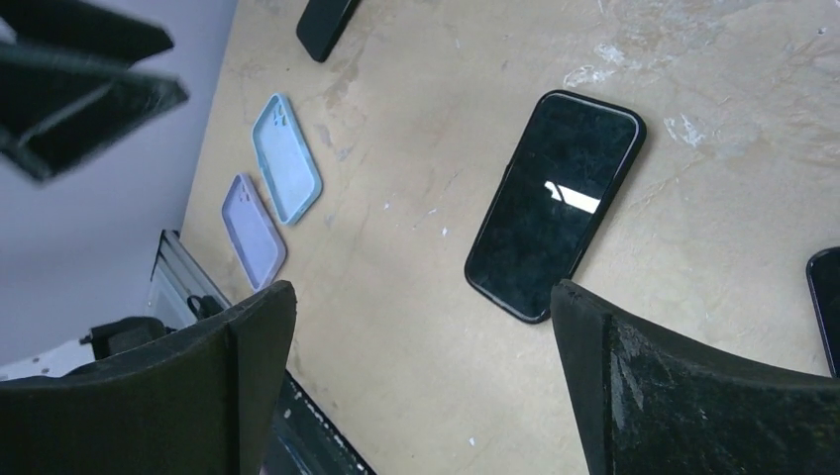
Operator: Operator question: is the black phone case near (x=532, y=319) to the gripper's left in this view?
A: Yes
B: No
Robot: B
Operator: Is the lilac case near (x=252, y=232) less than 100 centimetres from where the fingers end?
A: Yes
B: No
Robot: A
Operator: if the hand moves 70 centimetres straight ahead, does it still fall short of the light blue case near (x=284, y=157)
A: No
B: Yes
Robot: A
